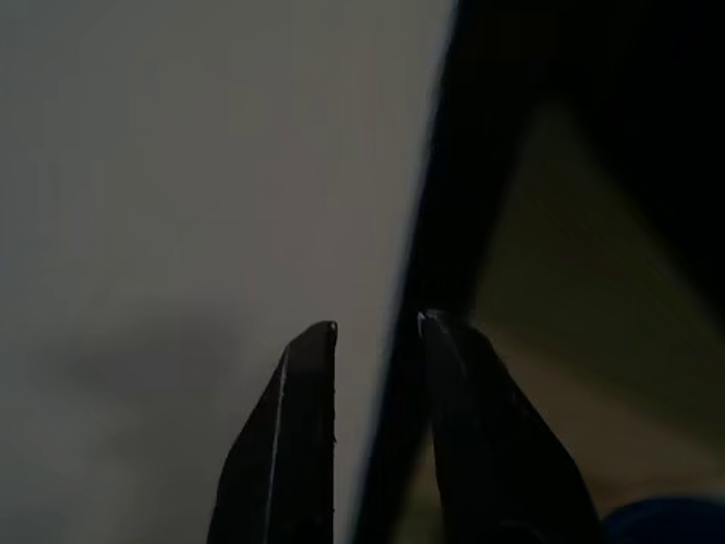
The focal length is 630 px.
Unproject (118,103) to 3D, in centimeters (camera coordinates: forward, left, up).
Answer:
(20.6, 8.3, 5.7)

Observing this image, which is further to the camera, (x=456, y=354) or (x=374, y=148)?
(x=374, y=148)

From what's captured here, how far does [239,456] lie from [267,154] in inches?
6.58

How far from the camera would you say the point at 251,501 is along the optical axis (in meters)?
0.072

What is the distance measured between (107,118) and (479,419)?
0.179 m

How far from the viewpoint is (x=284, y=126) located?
22.5 cm

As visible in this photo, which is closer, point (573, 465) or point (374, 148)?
point (573, 465)

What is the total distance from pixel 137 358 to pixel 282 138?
0.121m

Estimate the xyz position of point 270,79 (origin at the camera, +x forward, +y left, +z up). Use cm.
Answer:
(21.3, 3.2, 6.7)

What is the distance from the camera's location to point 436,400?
89 mm

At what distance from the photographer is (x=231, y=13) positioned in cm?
19.6

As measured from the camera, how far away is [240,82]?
21.2 centimetres

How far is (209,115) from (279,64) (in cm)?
3.1

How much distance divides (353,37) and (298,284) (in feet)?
0.350

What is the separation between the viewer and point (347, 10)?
204 millimetres

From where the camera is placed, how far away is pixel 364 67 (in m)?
0.217

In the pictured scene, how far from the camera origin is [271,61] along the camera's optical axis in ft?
0.685

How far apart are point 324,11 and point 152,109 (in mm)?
68

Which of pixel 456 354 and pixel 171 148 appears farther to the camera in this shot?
pixel 171 148

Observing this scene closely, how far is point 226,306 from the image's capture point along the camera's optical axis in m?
0.268

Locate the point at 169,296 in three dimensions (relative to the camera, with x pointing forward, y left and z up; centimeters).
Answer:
(26.0, 8.1, -1.0)
